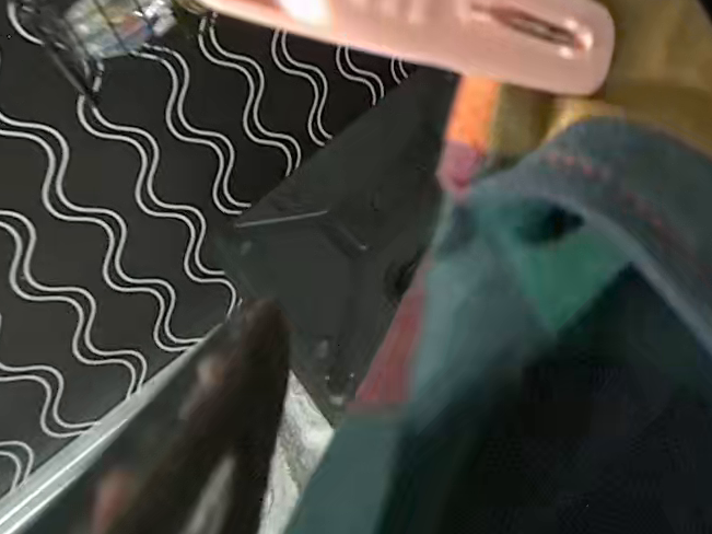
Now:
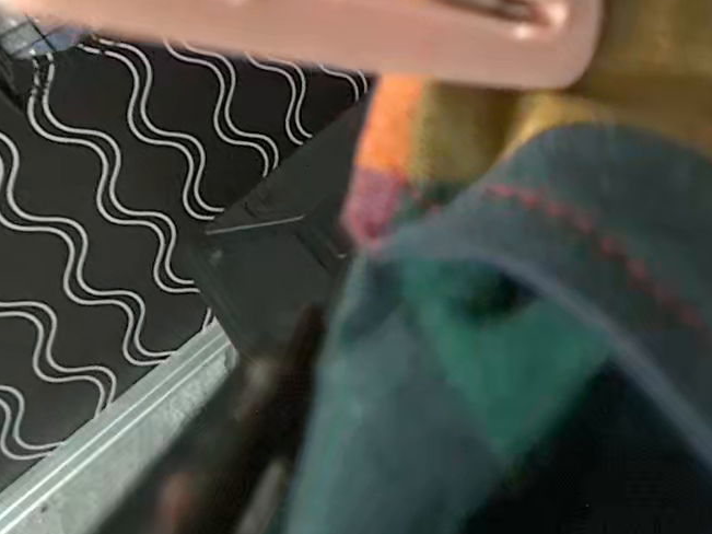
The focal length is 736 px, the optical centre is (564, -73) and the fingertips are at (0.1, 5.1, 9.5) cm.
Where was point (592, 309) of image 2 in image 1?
[616, 227]
